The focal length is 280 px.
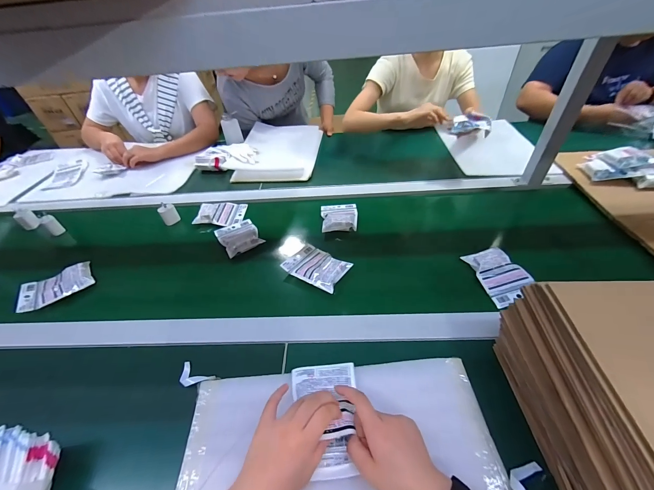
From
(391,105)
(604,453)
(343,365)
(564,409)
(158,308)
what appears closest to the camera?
(604,453)

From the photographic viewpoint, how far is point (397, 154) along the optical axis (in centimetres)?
97.5

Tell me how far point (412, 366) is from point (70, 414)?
0.60 metres

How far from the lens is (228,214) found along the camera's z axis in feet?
2.59

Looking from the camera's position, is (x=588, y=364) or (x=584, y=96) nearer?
(x=588, y=364)

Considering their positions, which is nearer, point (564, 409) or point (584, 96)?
point (564, 409)

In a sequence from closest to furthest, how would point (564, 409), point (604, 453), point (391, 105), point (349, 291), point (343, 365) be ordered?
point (604, 453)
point (564, 409)
point (343, 365)
point (349, 291)
point (391, 105)

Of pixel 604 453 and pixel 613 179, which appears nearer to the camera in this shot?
pixel 604 453

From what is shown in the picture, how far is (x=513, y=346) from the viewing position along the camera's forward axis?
387 millimetres

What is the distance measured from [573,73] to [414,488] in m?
0.85

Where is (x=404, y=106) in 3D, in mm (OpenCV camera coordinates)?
(287, -511, 1036)

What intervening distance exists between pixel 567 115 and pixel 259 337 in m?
0.90

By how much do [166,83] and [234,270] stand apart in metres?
0.81

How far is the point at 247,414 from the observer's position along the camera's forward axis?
0.43 m

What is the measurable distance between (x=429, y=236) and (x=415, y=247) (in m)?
0.07

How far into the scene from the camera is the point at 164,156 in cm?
104.3

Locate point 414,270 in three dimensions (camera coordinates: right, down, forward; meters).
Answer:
(0.250, 0.073, 0.804)

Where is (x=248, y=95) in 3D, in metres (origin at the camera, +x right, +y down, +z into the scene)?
(-0.291, -0.555, 1.042)

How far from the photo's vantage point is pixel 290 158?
40.14 inches

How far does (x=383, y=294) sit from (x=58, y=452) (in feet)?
2.37

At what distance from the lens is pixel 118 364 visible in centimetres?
56.9

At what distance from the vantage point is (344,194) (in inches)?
34.09

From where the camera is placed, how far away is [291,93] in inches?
42.96
